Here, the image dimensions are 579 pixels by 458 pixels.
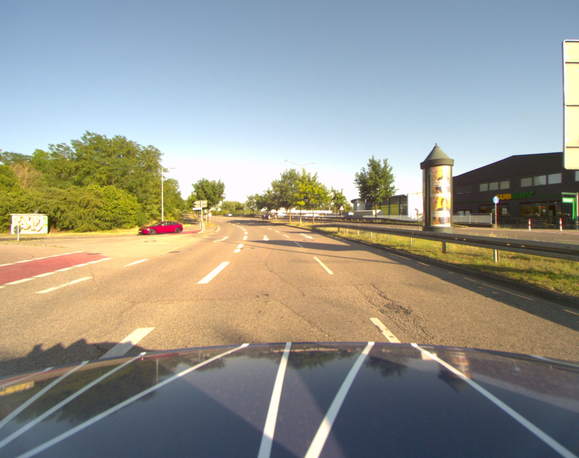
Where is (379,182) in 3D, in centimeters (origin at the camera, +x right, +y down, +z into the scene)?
(1276, -654, 3417)

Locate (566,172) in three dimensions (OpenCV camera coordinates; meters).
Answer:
(6.42, -1.32, 5.60)

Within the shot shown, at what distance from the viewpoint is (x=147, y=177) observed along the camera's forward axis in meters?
34.8

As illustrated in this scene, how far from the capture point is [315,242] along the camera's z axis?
1560 cm

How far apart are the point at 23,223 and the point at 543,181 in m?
55.2

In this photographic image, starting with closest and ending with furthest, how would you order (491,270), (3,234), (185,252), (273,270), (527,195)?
(491,270), (273,270), (185,252), (3,234), (527,195)

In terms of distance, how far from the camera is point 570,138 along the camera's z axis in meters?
5.54

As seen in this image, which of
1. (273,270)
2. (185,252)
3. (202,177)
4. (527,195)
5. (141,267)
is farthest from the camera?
(202,177)

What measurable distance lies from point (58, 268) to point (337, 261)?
1014cm

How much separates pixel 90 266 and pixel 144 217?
27718 mm

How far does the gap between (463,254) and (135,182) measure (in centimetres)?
4021

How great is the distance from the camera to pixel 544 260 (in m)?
4.82

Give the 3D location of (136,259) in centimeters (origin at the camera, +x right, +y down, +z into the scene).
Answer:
(-664, 131, 1063)

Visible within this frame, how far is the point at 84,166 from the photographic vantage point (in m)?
37.7

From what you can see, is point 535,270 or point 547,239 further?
point 547,239

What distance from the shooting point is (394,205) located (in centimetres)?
5383

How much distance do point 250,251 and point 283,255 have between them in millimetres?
2236

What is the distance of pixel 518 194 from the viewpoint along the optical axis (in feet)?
93.3

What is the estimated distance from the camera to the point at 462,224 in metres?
25.9

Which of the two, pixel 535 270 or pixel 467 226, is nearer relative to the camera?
pixel 535 270

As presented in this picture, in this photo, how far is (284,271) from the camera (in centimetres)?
784

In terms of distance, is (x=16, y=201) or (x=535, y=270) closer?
(x=535, y=270)

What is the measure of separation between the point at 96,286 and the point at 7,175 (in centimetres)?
3797
